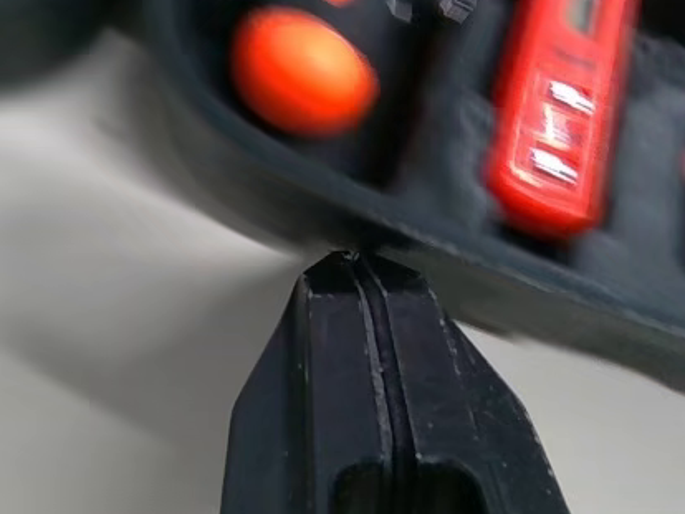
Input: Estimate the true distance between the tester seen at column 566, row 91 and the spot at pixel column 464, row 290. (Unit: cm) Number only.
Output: 3.6
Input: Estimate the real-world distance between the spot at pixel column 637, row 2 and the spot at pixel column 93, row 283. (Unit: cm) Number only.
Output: 11.4
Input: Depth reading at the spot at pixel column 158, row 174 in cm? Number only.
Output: 10.4
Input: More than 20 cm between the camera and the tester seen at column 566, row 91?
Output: No
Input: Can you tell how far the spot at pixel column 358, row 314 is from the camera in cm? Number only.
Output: 7.8
